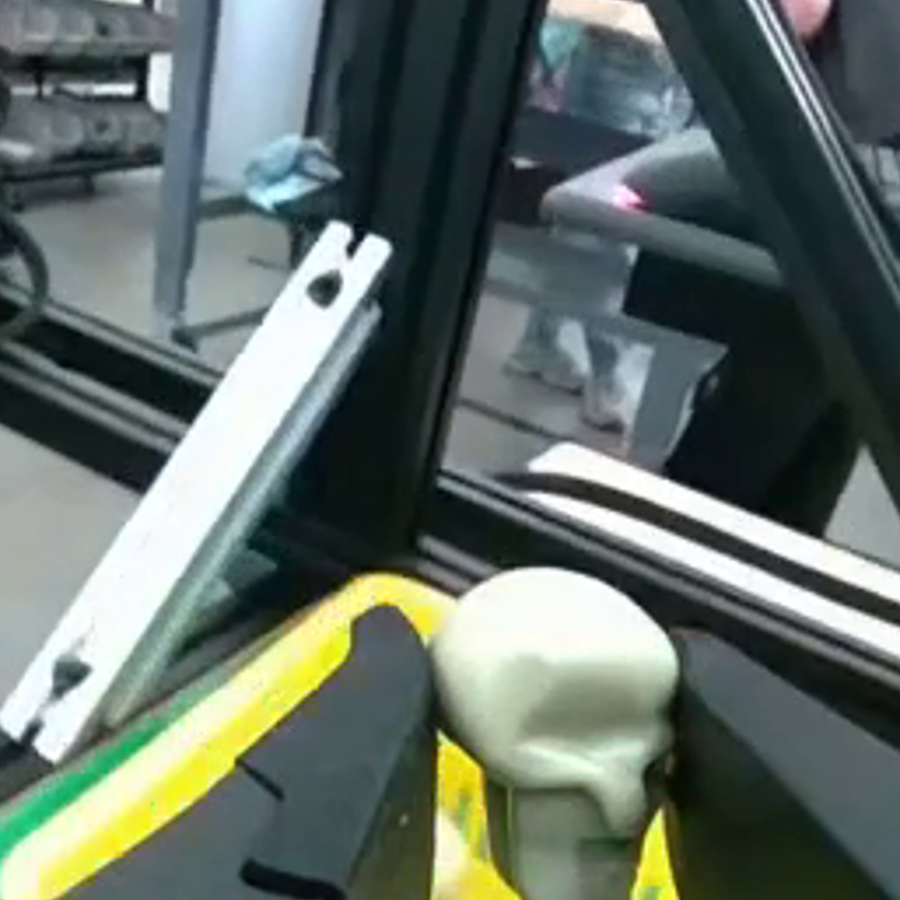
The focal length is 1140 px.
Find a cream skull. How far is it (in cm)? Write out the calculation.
Location: (555, 702)
Edges: (511, 885), (574, 573)
Span in pixels = √((574 - 511)² + (885 - 573)²) = 318 px
Real span ≈ 3.0 cm
Depth = focal length · real span / span in pixels = 1140 · 3.0 / 318 = 10.8 cm
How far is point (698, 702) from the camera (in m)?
0.090
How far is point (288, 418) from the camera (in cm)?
29.1
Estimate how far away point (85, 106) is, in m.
3.266
